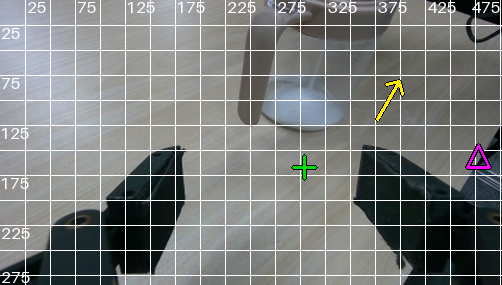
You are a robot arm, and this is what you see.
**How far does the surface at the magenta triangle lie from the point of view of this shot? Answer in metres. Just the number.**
0.200

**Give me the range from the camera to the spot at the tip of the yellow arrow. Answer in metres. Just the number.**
0.262

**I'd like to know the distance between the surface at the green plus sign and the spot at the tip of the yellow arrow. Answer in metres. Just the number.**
0.164

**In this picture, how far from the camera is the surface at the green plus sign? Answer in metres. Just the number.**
0.177

